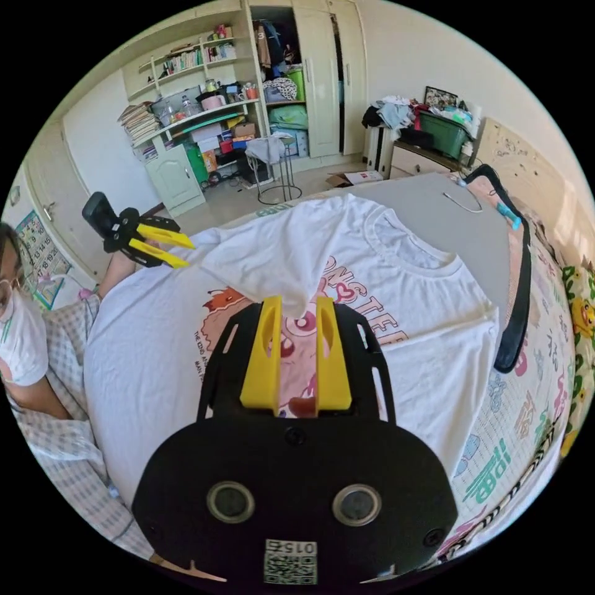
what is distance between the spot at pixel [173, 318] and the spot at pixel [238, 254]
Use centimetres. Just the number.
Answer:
15.3
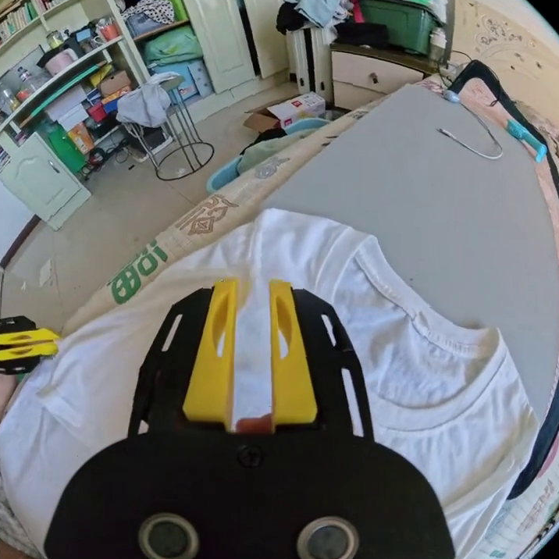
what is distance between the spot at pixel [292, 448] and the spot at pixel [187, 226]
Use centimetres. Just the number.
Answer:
30.4
